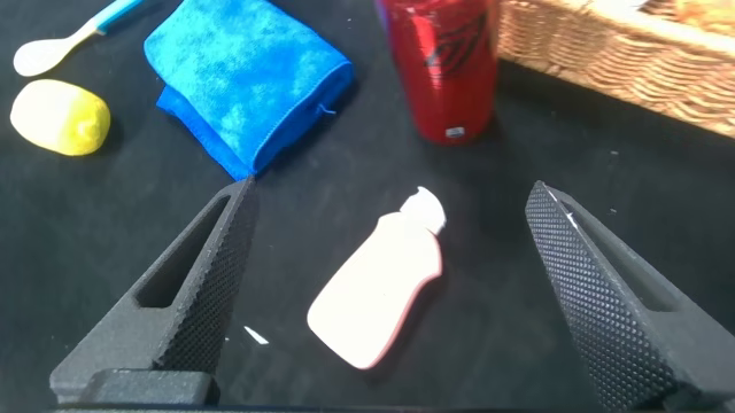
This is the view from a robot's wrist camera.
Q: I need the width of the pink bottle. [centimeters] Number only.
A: 4.7
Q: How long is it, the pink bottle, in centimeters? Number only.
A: 11.2
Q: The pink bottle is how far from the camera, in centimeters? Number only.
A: 22.9
